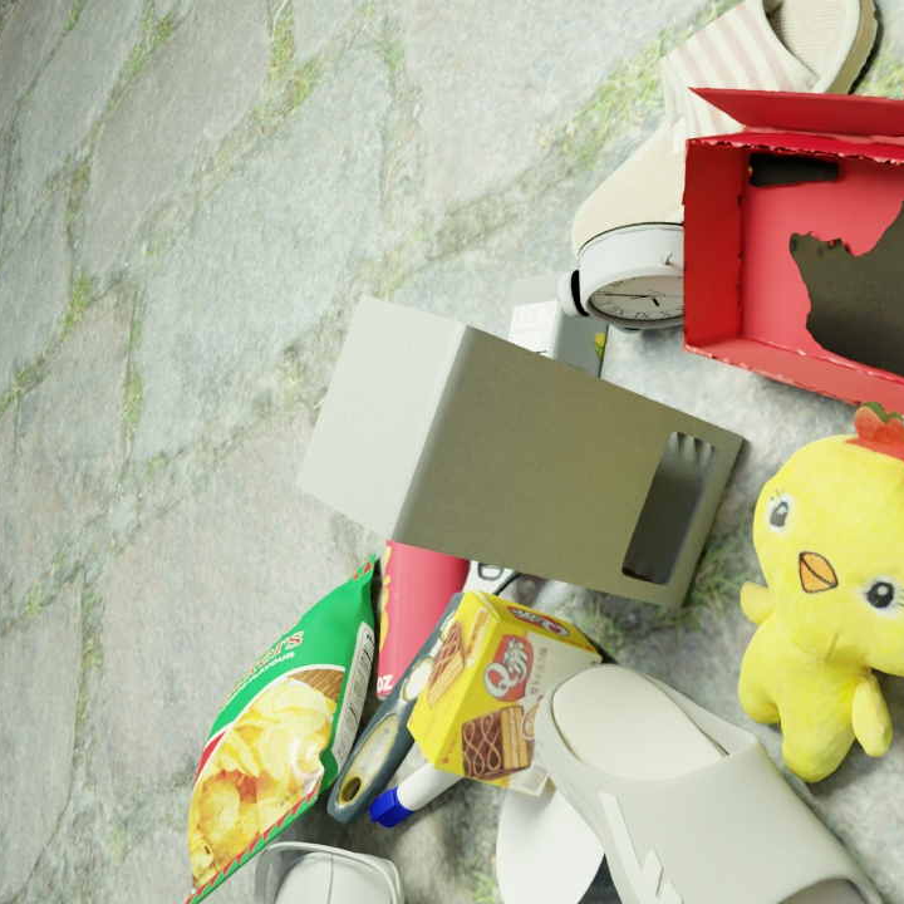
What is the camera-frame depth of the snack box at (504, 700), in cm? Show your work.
Edges: (538, 611), (466, 778)
Physical size parallel to the image plane ≈ 11.9 cm
Apparent size = √((538 − 466)² + (778 − 611)²) = 182 px
Focal length ≈ 1150 px
Depth = focal length × physical size / apparent size = 1150 × 11.9 / 182 = 75.2 cm
